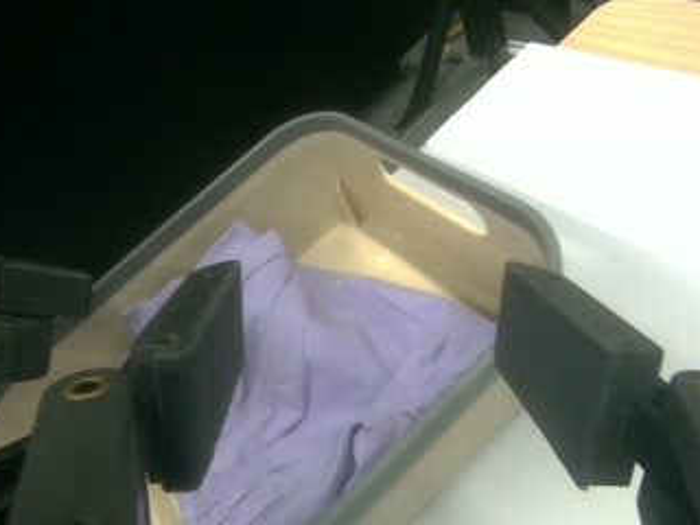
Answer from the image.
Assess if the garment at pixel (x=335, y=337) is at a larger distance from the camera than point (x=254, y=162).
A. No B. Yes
A
